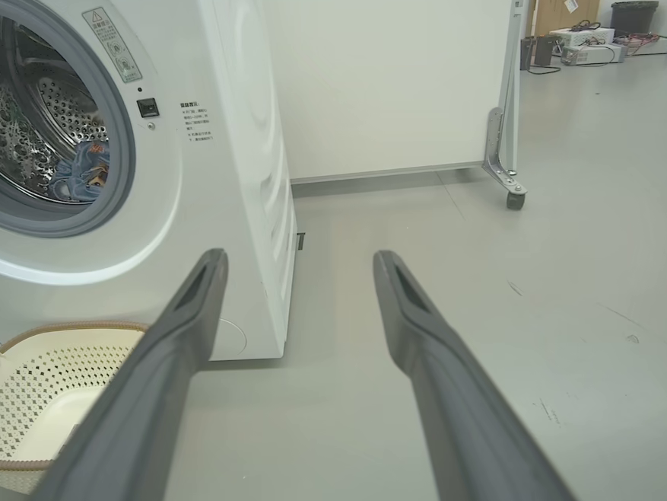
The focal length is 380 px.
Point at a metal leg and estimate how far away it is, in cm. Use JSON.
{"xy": [493, 167], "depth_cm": 103.9}
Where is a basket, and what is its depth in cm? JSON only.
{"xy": [3, 435], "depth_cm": 54.0}
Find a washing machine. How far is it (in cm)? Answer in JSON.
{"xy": [40, 113], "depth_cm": 70.2}
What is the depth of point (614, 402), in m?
0.50
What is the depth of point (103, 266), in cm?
54.3
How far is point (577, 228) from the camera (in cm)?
84.0
